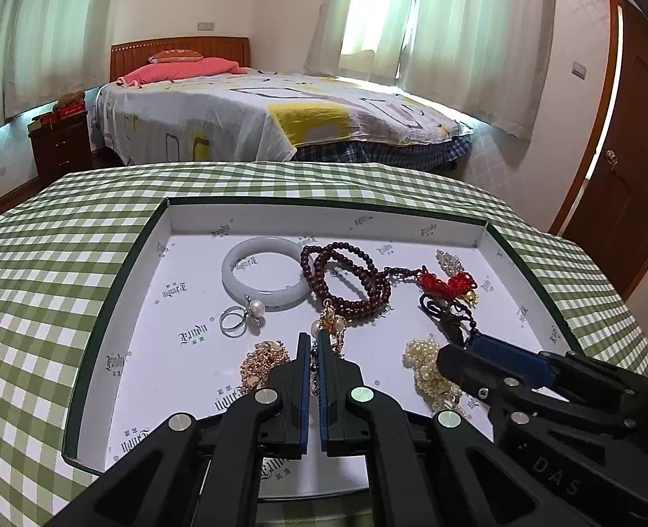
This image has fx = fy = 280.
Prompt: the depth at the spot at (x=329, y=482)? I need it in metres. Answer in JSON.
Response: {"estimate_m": 0.103}

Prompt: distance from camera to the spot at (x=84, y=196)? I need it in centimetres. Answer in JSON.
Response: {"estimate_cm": 25.8}

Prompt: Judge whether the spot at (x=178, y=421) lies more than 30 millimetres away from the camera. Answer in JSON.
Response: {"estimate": true}

